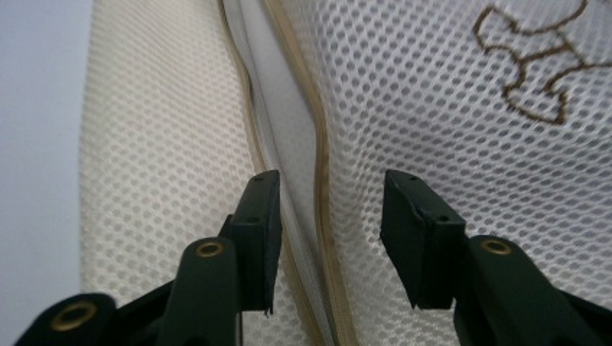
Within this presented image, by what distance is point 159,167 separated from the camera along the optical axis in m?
0.13

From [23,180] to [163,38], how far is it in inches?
3.56

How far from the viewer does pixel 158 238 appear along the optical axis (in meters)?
0.10

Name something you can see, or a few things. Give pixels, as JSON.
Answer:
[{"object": "beige zipper", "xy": [318, 165]}]

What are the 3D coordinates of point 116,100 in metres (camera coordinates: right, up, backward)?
(-0.086, 0.033, -0.141)

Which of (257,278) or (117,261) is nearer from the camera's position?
(257,278)

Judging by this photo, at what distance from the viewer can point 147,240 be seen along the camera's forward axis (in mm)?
104

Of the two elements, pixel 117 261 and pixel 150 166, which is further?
pixel 150 166

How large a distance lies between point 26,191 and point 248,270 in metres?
0.11

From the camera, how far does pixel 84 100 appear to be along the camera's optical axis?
141 mm

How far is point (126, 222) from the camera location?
122 millimetres

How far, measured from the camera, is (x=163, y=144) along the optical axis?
13.8 cm

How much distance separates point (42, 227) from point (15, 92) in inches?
2.58

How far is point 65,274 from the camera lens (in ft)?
0.37

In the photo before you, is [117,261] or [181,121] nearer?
[117,261]

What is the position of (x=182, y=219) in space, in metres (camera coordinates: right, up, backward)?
(-0.046, -0.018, -0.118)

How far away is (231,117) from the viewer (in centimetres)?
15.1
